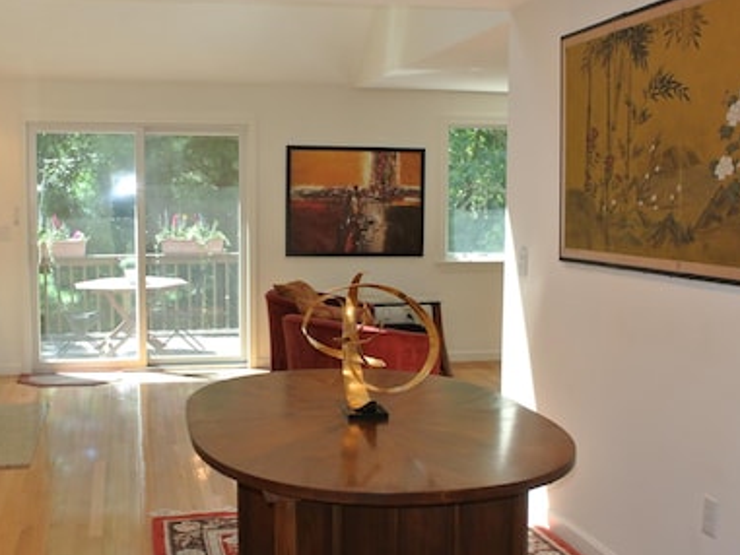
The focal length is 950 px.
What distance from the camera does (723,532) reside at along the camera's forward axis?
2.73 m

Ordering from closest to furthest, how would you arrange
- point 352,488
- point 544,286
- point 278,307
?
point 352,488, point 544,286, point 278,307

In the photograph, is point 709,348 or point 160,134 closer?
point 709,348

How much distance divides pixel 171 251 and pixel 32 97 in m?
1.55

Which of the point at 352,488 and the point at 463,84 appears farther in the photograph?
the point at 463,84

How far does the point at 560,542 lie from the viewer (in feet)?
12.1

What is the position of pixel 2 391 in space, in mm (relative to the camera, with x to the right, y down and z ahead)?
(-2562, 793, 6490)

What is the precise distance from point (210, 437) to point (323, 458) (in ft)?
1.18

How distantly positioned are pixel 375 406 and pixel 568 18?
70.9 inches

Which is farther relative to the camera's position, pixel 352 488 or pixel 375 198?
pixel 375 198

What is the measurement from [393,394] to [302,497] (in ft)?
3.10

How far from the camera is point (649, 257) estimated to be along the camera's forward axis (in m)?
3.04

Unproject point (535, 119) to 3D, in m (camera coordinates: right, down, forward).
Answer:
(0.67, -0.65, 3.91)

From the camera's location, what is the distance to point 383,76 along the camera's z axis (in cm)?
666

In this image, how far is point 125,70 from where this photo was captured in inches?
277

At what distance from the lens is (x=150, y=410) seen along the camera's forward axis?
594 cm

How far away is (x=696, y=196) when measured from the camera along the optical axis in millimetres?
2780

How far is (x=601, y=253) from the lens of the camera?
3.35m

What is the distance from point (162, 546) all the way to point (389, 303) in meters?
4.23

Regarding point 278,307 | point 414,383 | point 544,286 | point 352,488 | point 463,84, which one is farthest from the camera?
point 463,84

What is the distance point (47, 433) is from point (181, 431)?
76 cm

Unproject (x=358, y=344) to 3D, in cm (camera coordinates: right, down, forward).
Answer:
(-3, 19, 266)

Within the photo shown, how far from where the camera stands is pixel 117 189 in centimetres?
728
